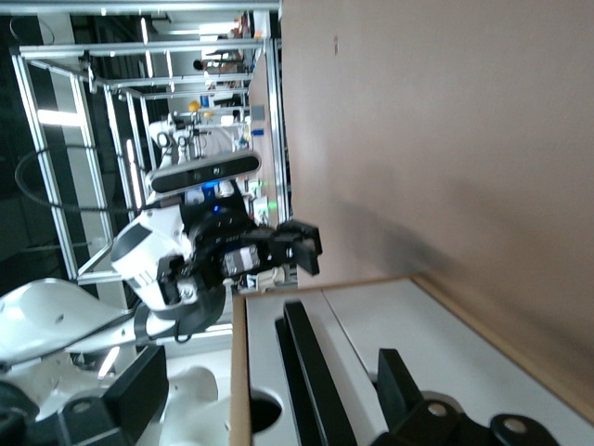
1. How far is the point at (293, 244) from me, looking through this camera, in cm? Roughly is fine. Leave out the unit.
33
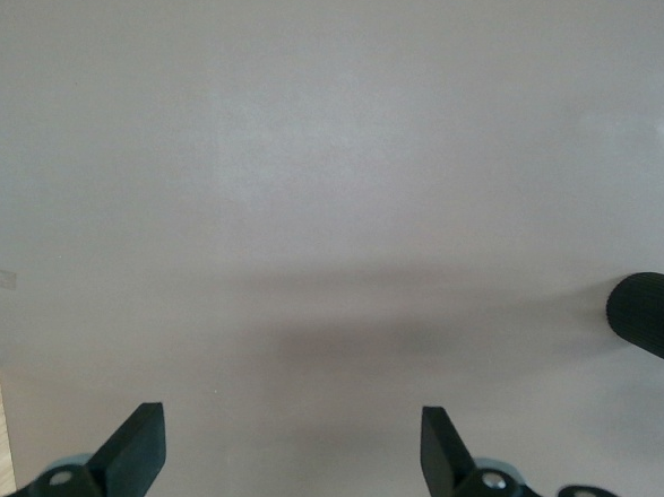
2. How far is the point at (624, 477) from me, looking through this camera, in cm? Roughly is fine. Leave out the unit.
60
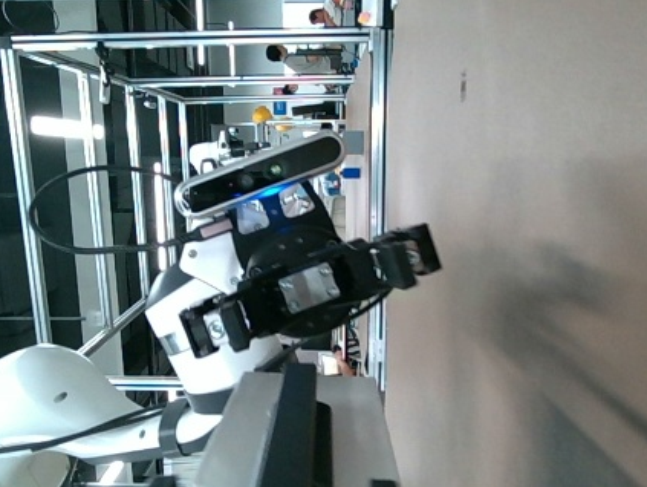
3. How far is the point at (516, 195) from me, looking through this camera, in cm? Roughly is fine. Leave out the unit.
44
